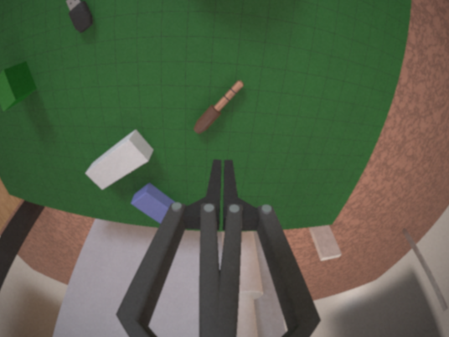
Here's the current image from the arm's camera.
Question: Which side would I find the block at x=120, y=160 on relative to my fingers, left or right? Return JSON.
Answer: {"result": "left"}

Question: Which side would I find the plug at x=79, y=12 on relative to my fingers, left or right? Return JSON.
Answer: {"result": "left"}

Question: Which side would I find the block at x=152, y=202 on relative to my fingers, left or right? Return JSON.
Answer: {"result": "left"}

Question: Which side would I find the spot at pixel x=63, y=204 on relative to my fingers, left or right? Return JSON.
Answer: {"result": "left"}

